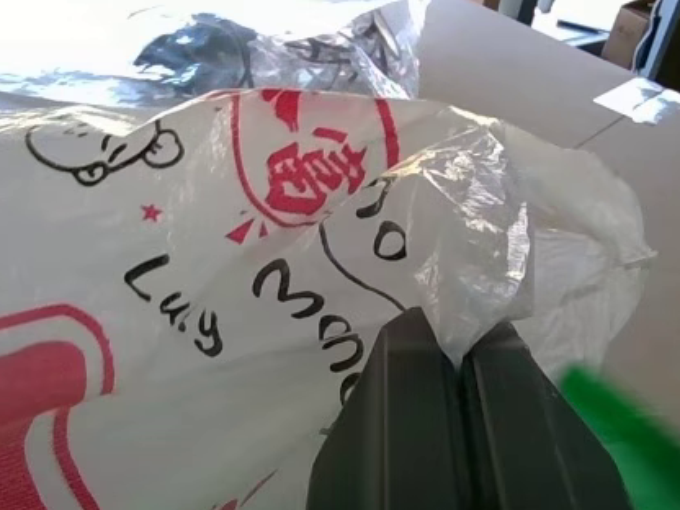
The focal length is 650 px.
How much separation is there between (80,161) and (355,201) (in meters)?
0.06

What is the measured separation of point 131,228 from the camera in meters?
0.13

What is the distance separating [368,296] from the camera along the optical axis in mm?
114

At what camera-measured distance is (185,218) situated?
132 millimetres

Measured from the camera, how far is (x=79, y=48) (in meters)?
0.50

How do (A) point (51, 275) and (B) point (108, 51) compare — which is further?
(B) point (108, 51)

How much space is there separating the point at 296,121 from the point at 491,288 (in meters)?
0.07

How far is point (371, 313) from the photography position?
11.4 centimetres

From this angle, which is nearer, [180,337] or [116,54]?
[180,337]

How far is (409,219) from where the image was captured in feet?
0.36

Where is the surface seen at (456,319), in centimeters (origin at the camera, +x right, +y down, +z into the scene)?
(1.5, 0.8, 8.0)

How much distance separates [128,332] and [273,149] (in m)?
0.05

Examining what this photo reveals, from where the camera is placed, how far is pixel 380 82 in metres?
0.50

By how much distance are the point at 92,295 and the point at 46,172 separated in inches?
1.08

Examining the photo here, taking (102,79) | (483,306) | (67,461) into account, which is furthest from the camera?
(102,79)

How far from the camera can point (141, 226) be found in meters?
0.13

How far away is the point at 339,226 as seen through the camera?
11.9cm

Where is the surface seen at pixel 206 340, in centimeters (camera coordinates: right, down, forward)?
(-2.5, 1.6, 12.1)

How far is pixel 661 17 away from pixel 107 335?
136.9 cm

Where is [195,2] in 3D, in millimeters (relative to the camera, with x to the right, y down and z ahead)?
(-122, -215, 559)

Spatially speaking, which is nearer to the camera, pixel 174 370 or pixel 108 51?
pixel 174 370

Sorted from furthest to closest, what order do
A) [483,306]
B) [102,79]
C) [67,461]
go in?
[102,79] → [67,461] → [483,306]

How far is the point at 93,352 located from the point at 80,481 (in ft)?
0.08
